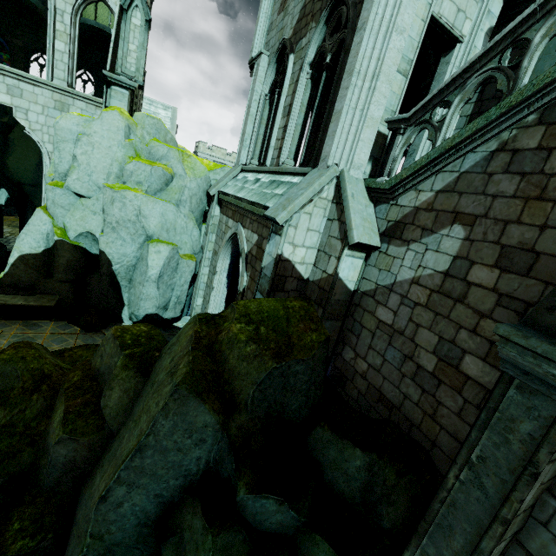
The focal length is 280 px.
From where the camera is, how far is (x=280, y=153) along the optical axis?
366 inches

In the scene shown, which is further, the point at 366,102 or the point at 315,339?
the point at 366,102

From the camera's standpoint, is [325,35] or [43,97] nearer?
[325,35]

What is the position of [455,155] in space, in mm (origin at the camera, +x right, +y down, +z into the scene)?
(3026, -2079, 4734)

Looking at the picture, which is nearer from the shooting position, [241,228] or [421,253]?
[421,253]

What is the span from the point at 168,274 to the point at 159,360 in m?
6.70

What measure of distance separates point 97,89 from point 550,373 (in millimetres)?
36136

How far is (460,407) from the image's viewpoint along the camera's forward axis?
4293mm

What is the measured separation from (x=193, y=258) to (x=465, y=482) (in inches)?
434

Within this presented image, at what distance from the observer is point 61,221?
11219 millimetres

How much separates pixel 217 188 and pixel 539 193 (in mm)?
10415

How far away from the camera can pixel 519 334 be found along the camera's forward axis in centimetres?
225

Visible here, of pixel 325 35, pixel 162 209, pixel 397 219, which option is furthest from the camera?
pixel 162 209

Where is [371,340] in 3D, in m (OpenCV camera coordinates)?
(2.00, 1.35, 5.95)

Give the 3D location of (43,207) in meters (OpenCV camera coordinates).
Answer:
(-9.38, -2.84, 11.14)

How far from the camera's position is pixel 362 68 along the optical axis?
227 inches

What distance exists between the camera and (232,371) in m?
4.50

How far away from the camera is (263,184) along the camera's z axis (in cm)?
895

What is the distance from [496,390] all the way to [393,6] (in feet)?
22.9

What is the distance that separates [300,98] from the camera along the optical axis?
8383 mm

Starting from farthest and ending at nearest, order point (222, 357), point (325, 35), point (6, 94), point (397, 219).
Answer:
point (6, 94) > point (325, 35) > point (397, 219) > point (222, 357)

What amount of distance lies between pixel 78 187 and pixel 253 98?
7.81m

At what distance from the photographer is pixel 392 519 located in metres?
4.18
